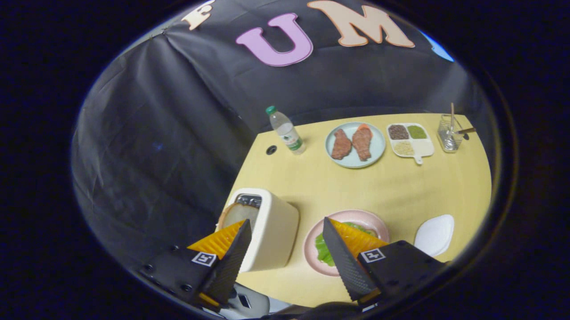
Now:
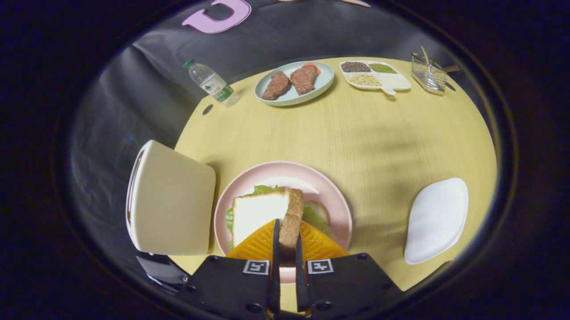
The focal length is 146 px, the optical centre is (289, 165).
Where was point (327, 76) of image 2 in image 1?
[379, 142]
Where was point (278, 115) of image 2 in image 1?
[344, 173]
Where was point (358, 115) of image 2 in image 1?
[397, 179]
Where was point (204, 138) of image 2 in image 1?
[276, 178]
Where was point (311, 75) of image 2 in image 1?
[368, 140]
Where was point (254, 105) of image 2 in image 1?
[322, 159]
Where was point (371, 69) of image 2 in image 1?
[409, 135]
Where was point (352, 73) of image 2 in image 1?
[396, 140]
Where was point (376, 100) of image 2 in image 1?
[409, 165]
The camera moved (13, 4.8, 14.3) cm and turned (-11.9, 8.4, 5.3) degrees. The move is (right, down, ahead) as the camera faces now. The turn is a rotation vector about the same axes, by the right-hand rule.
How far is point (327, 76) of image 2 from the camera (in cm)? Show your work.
Same point in image 1: (379, 142)
Lens distortion: too large to triangulate
Estimated depth: about 28.6 cm
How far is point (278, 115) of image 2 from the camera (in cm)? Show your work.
Same point in image 1: (344, 173)
Lens distortion: too large to triangulate
Estimated depth: about 29.7 cm
